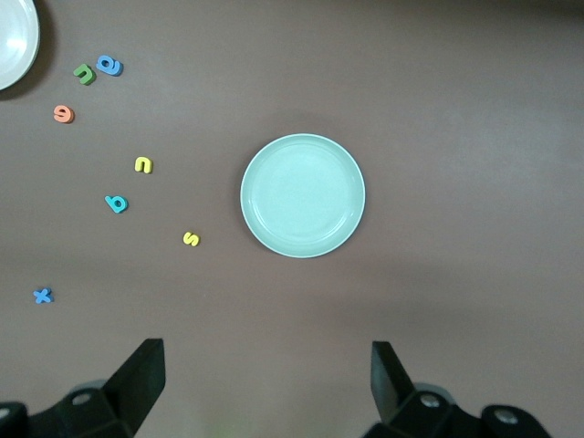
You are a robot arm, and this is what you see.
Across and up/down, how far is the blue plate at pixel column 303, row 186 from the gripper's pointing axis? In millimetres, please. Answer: 30 millimetres right, 66 millimetres up.
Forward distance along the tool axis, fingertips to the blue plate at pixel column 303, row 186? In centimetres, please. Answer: 42.5 centimetres.
